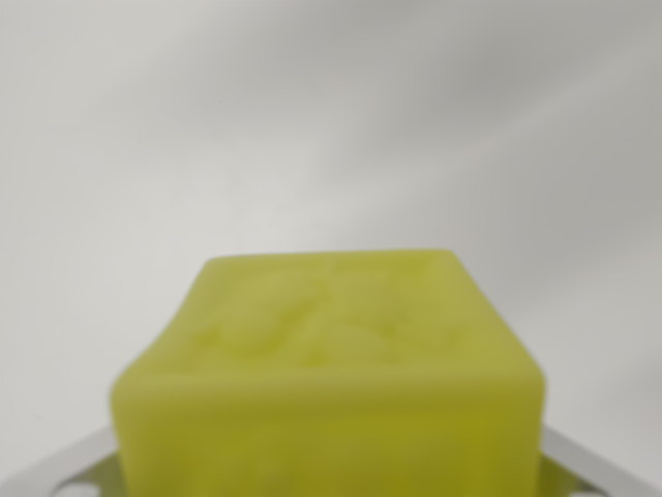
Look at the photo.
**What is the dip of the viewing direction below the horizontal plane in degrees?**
73°.

